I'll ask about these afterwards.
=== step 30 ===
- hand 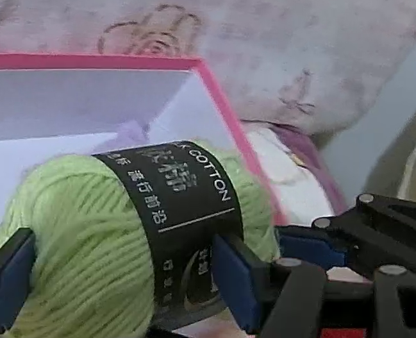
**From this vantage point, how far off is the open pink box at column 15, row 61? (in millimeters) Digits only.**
299

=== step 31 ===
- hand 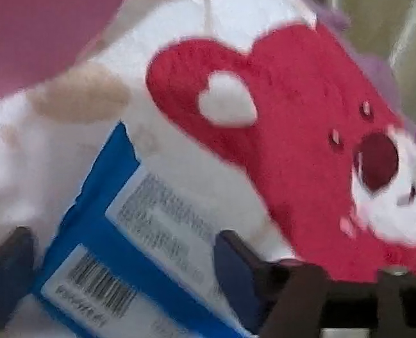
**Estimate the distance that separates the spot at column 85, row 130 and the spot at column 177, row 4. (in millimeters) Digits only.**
112

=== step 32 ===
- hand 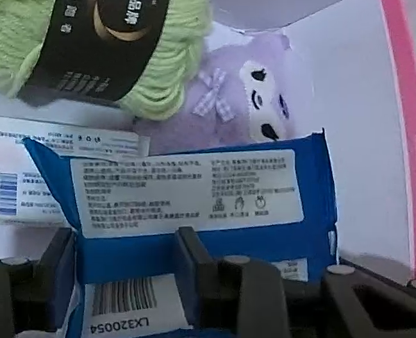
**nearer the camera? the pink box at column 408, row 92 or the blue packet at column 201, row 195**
blue packet

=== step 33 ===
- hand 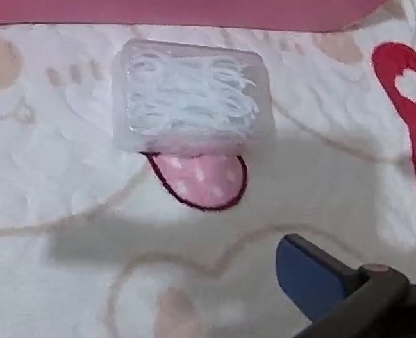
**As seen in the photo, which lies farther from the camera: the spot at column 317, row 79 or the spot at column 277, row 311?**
spot at column 317, row 79

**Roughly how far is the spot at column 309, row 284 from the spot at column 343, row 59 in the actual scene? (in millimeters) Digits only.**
287

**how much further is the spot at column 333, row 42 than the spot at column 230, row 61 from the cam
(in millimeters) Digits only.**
90

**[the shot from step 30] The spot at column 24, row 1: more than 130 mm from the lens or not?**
yes

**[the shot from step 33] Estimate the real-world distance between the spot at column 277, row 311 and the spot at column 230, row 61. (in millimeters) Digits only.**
155

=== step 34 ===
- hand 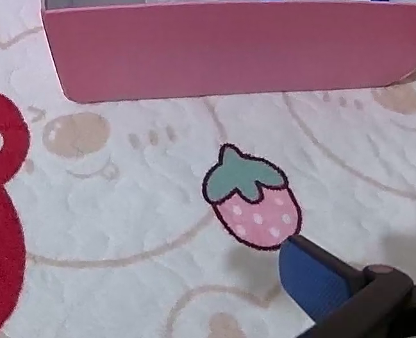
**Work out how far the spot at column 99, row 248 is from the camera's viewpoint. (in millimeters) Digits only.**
317

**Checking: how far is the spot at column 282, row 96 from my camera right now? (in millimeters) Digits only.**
381

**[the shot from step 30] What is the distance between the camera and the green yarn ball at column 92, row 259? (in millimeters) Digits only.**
135

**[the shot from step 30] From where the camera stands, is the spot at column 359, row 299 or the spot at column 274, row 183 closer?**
spot at column 359, row 299

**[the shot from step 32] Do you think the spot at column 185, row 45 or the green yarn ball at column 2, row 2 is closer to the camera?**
green yarn ball at column 2, row 2

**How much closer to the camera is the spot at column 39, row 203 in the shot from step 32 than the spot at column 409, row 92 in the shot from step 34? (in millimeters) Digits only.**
218

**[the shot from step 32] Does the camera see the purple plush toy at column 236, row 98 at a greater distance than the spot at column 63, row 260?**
yes

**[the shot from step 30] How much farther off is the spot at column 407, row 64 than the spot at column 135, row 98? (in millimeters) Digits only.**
553

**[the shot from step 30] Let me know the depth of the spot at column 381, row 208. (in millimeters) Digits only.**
223

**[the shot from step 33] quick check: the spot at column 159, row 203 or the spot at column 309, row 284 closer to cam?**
spot at column 309, row 284

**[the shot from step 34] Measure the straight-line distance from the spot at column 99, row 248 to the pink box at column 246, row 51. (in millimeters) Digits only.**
165

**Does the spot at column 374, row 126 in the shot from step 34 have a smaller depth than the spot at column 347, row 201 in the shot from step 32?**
no

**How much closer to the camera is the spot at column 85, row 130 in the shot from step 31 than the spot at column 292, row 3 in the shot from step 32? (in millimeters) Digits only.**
57

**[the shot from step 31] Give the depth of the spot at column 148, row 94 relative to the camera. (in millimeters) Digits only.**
237

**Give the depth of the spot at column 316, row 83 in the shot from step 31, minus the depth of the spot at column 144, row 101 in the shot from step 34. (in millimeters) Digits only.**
-50

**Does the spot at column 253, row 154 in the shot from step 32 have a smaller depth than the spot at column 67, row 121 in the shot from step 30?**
yes

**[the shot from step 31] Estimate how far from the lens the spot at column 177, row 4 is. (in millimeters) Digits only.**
277

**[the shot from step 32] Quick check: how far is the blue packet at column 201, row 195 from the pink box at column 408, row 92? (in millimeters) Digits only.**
134

